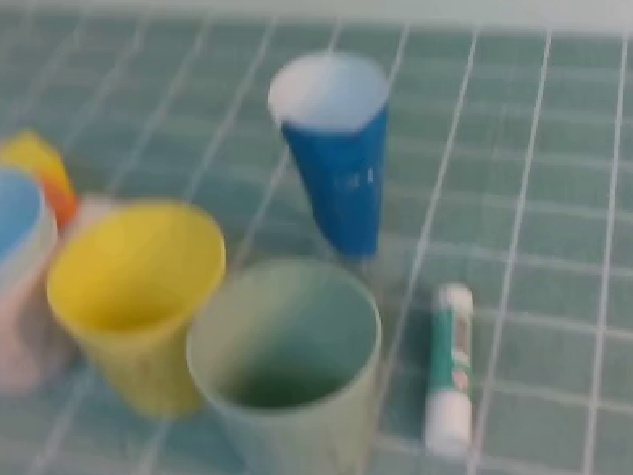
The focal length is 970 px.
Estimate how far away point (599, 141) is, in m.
0.561
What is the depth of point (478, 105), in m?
0.593
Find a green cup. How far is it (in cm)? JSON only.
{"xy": [285, 341], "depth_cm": 42.9}
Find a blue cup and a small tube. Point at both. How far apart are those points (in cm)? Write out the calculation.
Blue cup: pixel (326, 96), depth: about 44.3 cm
Small tube: pixel (449, 406), depth: about 42.0 cm
Gap across the image: about 14.4 cm
Depth gap = 44.3 - 42.0 = 2.3 cm
Distance = sqrt(gap across the image^2 + depth gap^2) = sqrt(14.4^2 + 2.3^2) = 14.6 cm
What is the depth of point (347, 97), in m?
0.436
